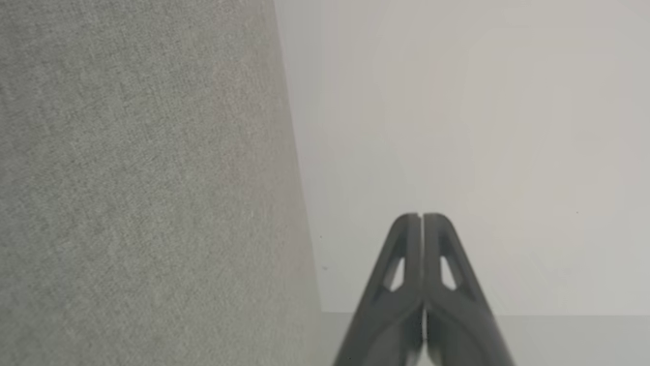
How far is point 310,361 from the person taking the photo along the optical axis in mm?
496

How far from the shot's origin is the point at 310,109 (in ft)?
2.25

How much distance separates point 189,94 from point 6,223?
0.11m

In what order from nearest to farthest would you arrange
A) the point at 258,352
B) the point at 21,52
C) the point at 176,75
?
the point at 21,52
the point at 176,75
the point at 258,352

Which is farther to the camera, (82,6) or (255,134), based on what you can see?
(255,134)

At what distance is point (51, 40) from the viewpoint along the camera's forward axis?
7.12 inches

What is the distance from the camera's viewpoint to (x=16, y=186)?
175mm

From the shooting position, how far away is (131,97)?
222mm

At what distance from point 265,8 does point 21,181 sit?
0.24m

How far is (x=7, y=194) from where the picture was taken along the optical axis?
0.567 ft

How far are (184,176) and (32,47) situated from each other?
101 millimetres

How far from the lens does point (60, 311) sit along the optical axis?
19.7 cm

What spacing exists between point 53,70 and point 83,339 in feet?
0.34

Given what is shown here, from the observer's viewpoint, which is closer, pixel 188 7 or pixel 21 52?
pixel 21 52

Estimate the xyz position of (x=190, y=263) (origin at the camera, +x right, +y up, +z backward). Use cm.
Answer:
(-6.9, -4.1, -27.2)

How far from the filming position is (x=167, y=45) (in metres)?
0.25

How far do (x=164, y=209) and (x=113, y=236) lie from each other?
0.03 meters

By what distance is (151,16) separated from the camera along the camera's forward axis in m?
0.23

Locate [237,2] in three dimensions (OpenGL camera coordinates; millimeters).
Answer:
(-57, 120, -323)

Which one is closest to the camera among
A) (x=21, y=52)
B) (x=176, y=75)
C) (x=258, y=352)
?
(x=21, y=52)

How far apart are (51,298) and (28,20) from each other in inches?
3.81

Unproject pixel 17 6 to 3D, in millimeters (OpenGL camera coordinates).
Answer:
(-98, 57, -167)
